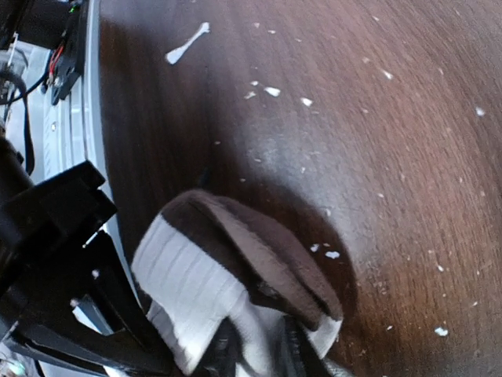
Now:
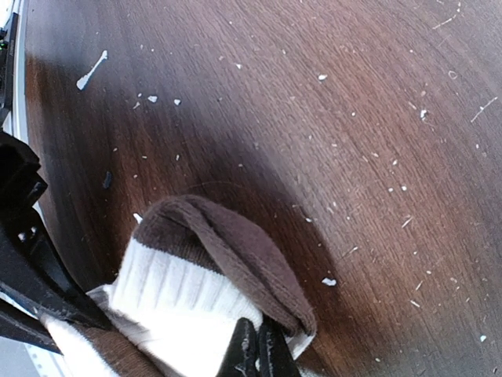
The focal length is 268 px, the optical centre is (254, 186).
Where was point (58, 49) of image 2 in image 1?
[142, 14]
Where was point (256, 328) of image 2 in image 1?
moved
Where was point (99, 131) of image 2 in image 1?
[195, 117]
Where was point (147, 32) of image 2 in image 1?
[263, 9]
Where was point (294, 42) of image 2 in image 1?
[452, 63]
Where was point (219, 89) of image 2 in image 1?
[363, 99]
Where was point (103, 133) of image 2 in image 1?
[202, 121]
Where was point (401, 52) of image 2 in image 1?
out of view
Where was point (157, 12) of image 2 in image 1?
out of view
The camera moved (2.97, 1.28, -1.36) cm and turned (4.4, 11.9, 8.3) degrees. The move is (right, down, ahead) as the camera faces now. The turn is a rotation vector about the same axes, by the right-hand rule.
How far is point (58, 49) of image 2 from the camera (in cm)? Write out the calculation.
Match in image 1: (142, 14)
Lens distortion: too large to triangulate
Estimated depth ≈ 15.5 cm
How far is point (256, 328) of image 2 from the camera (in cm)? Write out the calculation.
Match in image 1: it moved, so can't triangulate
Estimated depth ≈ 8.3 cm
